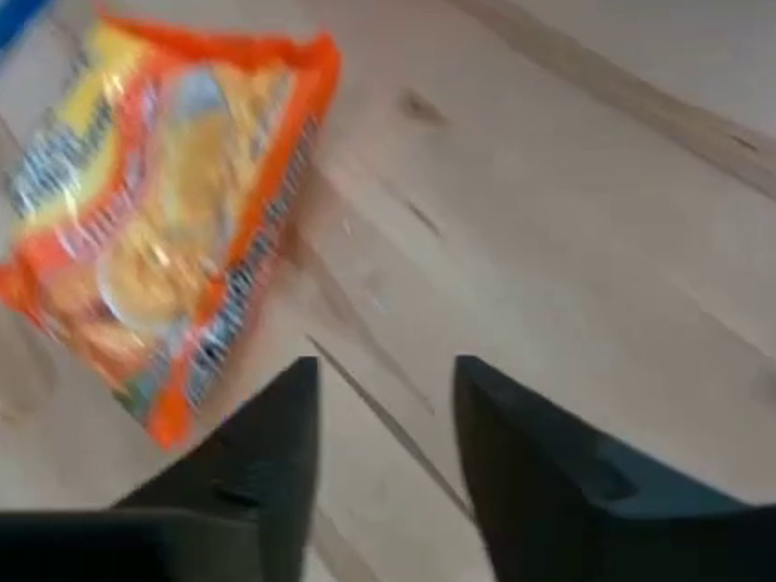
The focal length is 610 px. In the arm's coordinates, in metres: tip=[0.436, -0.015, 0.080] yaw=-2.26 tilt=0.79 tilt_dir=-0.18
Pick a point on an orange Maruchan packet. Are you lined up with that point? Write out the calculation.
Orange Maruchan packet: at (153, 186)
Going straight down, the gripper lands at: (496, 426)
Gap right in the image ≈ -0.100 m
Gap up in the image ≈ 0.079 m
Image right, in the arm's axes = (cos(yaw), sin(yaw)) = (cos(-2.26), sin(-2.26)) = (-0.636, -0.772)
Image up, in the arm's axes = (-sin(yaw), cos(yaw)) = (0.772, -0.636)
Move = gap right * image right + gap up * image up = -0.100 * (-0.636, -0.772) + 0.079 * (0.772, -0.636) = (0.125, 0.027) m
Goal = tip + move = (0.436, -0.015) + (0.125, 0.027) = (0.561, 0.012) m
Distance to move = sqrt(0.125^2 + 0.027^2) = 0.128 m
Lined up (within 0.02 m)? 0.128 >= 0.02, so no
